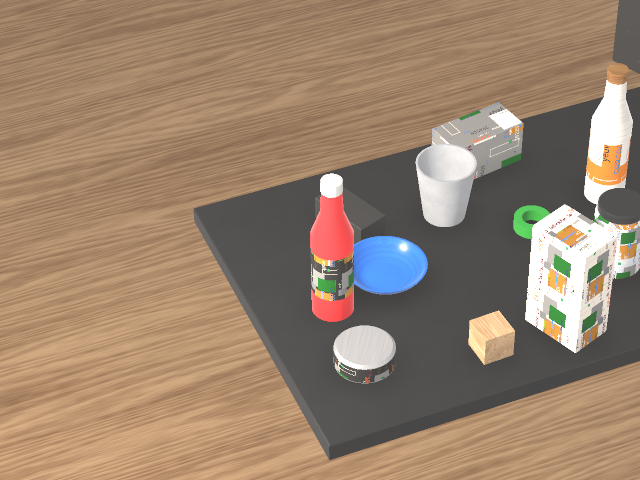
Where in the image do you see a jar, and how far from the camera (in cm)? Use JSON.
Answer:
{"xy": [623, 223], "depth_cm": 256.2}

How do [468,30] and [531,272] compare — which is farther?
[468,30]

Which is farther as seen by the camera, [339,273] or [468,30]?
[468,30]

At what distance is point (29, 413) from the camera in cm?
332.0

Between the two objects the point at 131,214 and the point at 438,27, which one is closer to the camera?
the point at 131,214

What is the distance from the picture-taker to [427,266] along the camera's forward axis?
8.594ft

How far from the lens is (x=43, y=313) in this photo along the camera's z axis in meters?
3.519

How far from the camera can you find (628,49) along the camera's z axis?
9.039 feet

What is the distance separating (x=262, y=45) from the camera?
13.723ft

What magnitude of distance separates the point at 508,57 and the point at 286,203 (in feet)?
4.877

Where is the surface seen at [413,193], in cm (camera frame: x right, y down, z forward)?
(14.2, -7.1, 278.6)

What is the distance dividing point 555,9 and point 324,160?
775 millimetres

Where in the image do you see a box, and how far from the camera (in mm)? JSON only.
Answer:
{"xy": [570, 277], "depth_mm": 2449}

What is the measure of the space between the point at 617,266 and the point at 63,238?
1.427 m

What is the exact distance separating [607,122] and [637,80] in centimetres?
143.9

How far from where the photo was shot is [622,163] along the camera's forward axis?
271.1 cm

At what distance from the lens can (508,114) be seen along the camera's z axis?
2.813m

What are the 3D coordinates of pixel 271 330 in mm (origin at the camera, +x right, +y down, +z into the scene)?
(-68, 127, 2563)

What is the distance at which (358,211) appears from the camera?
8.843 feet
